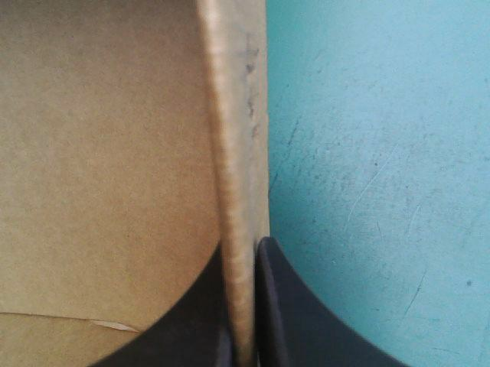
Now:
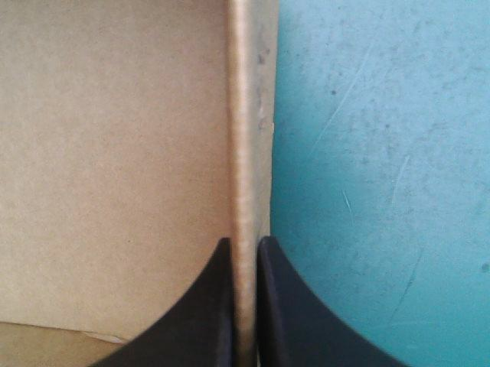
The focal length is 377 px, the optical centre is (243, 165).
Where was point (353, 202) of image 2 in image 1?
[383, 230]
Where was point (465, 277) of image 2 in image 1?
[455, 289]
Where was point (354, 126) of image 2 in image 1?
[386, 184]
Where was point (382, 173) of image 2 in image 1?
[402, 214]
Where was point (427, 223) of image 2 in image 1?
[430, 249]
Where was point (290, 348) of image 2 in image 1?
on the gripper
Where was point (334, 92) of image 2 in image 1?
[376, 164]
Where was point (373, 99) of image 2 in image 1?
[398, 170]
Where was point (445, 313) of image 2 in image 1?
[442, 314]
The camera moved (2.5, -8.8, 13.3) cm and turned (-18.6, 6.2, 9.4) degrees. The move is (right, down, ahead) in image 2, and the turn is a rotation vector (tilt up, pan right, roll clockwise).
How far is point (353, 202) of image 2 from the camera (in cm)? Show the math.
In image 1: (383, 230)
Lens distortion: small
With the camera's turn undone = (383, 230) rotated by (18.6, -6.2, -9.4) degrees = (337, 87)
Disparity in y = 87 - 202 = -115 px
Pixels from centre = 87 - 165 = -78 px
Depth = (focal length × move down - pixels from centre × move ahead) / disparity = (377 × (-8.8) - (-78) × 13.3) / (-115) = (-3317.6 - (-1037.4)) / (-115) = -2280.2 / (-115) = 19.8 cm
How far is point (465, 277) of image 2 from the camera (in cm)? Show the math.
In image 1: (455, 289)
Lens distortion: small
With the camera's turn undone = (455, 289) rotated by (18.6, -6.2, -9.4) degrees = (404, 130)
Disparity in y = 130 - 277 = -147 px
Pixels from centre = 130 - 165 = -35 px
Depth = (focal length × move down - pixels from centre × move ahead) / disparity = (377 × (-8.8) - (-35) × 13.3) / (-147) = (-3317.6 - (-465.5)) / (-147) = -2852.1 / (-147) = 19.4 cm
